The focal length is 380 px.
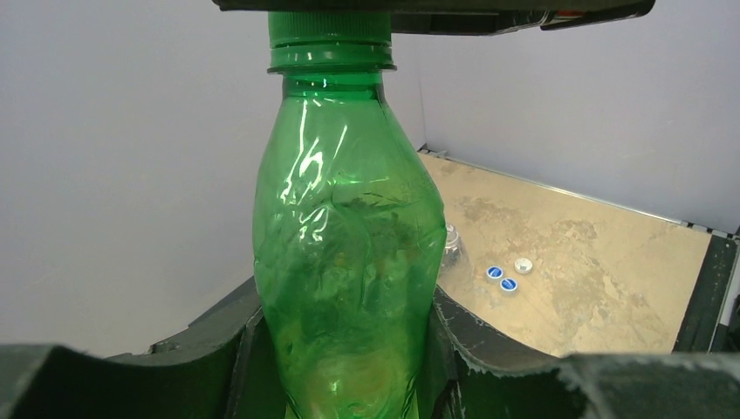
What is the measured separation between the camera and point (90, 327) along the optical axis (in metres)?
0.614

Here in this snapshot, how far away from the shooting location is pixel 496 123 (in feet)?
3.039

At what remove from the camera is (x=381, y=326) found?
0.101 meters

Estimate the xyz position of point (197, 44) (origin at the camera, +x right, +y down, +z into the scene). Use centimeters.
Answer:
(-27.9, -26.1, 58.8)

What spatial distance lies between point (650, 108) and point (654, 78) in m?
0.057

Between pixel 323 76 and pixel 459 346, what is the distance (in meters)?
0.069

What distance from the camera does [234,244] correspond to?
0.759 meters

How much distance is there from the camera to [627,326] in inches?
22.95

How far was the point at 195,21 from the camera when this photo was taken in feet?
1.882

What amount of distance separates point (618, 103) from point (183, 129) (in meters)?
0.794

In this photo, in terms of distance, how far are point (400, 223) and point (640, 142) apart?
2.709ft

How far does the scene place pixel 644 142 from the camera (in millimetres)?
724

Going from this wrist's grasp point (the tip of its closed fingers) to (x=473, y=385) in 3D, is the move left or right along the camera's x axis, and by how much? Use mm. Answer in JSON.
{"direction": "right", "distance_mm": 21}

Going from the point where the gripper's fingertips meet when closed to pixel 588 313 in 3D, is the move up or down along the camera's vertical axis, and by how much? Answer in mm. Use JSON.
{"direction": "down", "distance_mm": 144}

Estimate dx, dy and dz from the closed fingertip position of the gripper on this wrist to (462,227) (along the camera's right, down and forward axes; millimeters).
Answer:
(199, 11, 670)

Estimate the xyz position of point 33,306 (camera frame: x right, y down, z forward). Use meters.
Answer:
(-0.506, 0.142, 0.552)

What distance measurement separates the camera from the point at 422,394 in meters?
0.101

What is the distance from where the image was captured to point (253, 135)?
0.712 metres

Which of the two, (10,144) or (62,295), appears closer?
(10,144)

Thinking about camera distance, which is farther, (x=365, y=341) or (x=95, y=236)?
(x=95, y=236)

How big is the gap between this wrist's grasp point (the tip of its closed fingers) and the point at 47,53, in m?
0.569

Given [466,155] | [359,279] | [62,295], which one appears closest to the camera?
[359,279]

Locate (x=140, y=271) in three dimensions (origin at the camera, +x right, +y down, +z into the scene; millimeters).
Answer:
(-405, 104, 647)

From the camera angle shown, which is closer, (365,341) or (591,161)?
(365,341)

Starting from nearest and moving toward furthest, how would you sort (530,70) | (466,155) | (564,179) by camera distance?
(530,70)
(564,179)
(466,155)

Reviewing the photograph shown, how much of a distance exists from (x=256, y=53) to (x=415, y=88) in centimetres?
48.3

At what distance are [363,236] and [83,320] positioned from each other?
715mm
